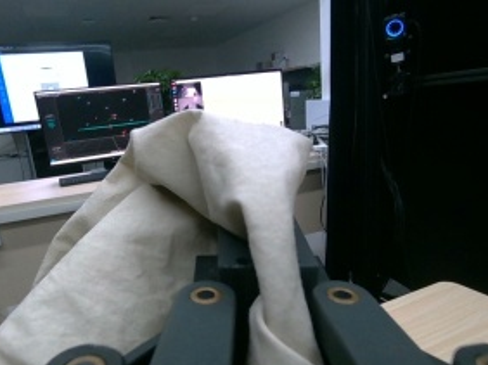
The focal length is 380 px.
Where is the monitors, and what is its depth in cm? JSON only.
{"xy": [99, 121], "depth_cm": 191.3}
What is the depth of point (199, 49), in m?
6.632
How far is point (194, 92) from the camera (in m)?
2.017
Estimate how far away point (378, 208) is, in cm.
153.9
